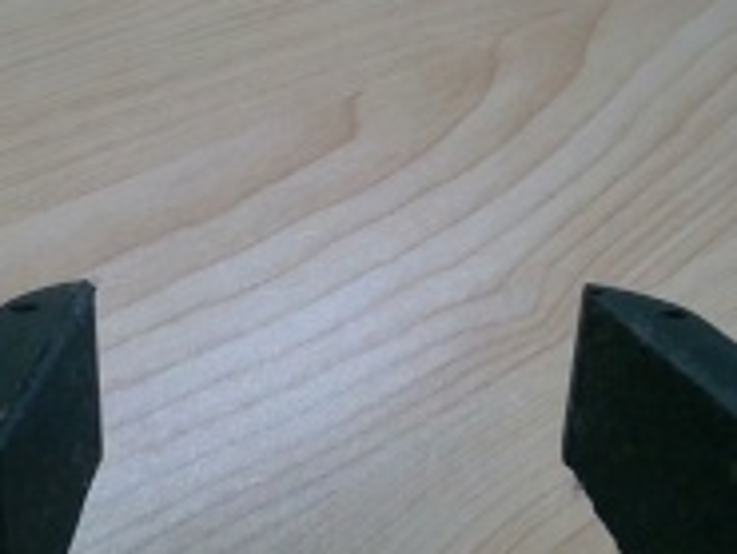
Query: Between the surface at (252,472) and the surface at (129,117), which is further from where the shot was taken?
Result: surface at (129,117)
Query: Straight-line distance, the surface at (137,356) to the surface at (252,472) in centimetres? Number only.
Result: 3
Query: How far away does the surface at (137,356) sit from the point where this was shot in centimetres? Number only.
Result: 16
